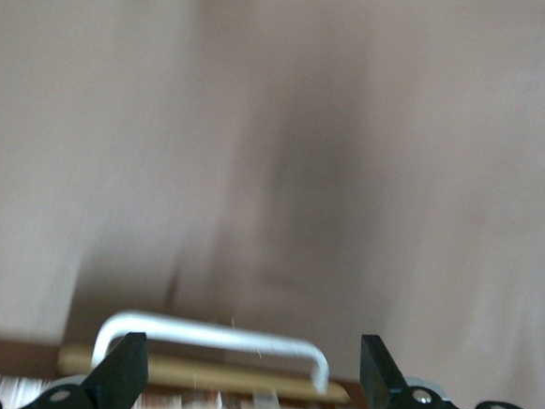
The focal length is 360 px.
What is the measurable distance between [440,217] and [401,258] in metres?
0.08

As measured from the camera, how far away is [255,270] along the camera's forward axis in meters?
0.42

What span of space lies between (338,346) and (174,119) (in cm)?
32.6

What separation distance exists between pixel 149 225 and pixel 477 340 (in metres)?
0.44

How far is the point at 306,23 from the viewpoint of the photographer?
16.86 inches

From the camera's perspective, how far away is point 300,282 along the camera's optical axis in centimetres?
42.8

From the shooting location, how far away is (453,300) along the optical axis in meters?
0.47

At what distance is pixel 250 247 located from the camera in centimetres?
41.6

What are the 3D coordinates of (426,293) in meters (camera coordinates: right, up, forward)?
(0.198, -0.114, 0.462)

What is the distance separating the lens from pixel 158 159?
0.39 meters

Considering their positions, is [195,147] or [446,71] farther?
[446,71]

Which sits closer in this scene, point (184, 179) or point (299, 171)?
point (184, 179)

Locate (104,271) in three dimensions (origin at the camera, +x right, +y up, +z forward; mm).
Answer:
(-177, -70, 383)

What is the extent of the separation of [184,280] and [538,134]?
0.51 metres

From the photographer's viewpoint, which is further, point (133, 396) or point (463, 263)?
point (463, 263)

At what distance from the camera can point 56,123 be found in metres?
0.37

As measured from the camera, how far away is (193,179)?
402mm

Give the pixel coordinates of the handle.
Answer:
(210, 336)
